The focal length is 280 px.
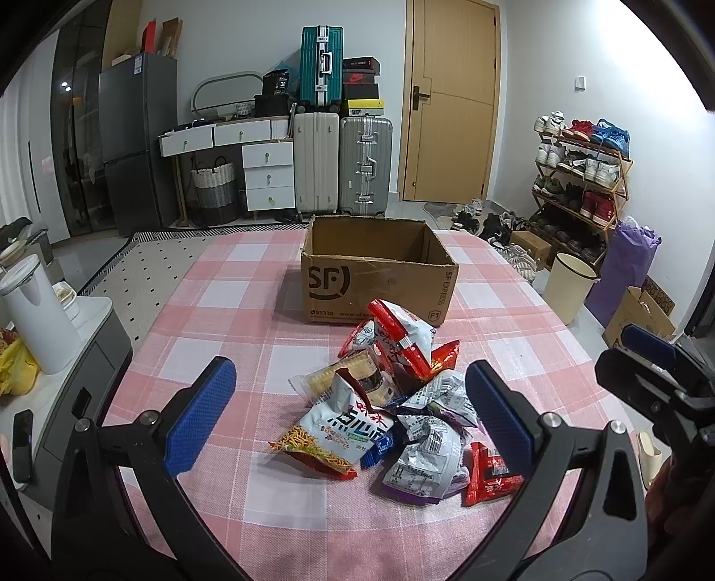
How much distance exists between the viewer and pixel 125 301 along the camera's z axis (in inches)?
51.53

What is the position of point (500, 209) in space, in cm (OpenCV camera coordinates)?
(160.1, -76.6, 253.2)

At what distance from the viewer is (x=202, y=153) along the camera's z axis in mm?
2019

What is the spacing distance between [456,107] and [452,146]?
0.447m

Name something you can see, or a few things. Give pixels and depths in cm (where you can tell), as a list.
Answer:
- pink checked tablecloth (224, 313): 46.1 cm
- shoe rack (581, 179)
- cream bin (570, 291): 111.5 cm
- open cardboard box (380, 277): 40.0 cm
- white kettle (36, 313)

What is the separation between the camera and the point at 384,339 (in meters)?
0.321

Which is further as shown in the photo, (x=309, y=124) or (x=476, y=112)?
(x=476, y=112)

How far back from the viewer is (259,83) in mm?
1893

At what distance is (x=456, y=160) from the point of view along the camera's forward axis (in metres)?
2.583

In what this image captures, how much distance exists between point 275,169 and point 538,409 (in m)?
2.225

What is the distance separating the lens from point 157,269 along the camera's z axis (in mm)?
1621

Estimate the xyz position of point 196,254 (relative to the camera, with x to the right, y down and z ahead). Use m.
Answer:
(-1.133, -0.208, 1.808)

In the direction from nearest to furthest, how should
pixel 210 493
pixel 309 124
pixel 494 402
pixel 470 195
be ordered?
pixel 494 402
pixel 210 493
pixel 309 124
pixel 470 195

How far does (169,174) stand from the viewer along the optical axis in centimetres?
199.4

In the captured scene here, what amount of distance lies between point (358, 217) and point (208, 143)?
6.343 ft

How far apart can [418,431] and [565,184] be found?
231.8cm

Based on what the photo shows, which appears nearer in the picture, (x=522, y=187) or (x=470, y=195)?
(x=522, y=187)

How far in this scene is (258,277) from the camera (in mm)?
566
